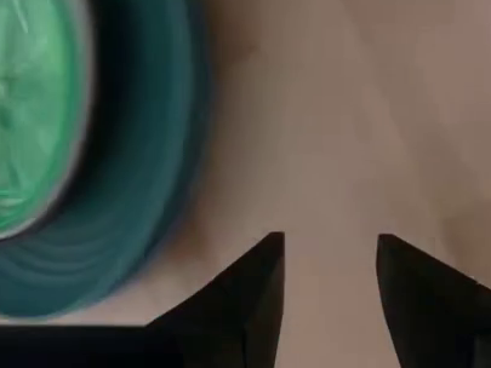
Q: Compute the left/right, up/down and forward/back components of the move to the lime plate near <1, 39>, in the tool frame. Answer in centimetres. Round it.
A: 17 cm left, then 6 cm up, then 12 cm forward
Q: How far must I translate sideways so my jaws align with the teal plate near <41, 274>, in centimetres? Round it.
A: 15 cm left
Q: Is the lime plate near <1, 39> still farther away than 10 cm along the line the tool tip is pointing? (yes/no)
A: yes
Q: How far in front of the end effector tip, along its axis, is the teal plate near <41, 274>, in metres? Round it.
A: ~0.08 m
